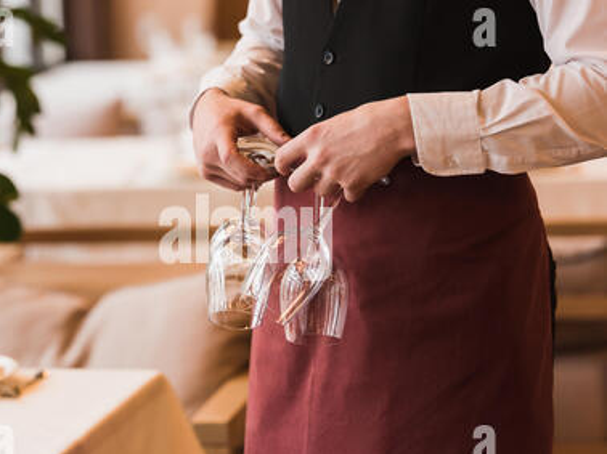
Question: please estimate depth for the wine glass @ (238,249)
[metres]
Answer: Roughly 1.75 meters.

Question: Looking at this photo, would you say the shirt cuff @ (448,133) is nearer to the camera than the cutlery @ (18,387)?
Answer: Yes.

Question: What is the depth value of the spot at (464,320) in metres?
Answer: Roughly 1.82 meters.

Question: Tell me how far into the scene the spot at (313,284) sits, measured from the camera. [metres]
Answer: Roughly 1.74 meters.

Question: What's the z-distance of the spot at (601,328) from the camera in metres?
Answer: Roughly 3.09 meters.

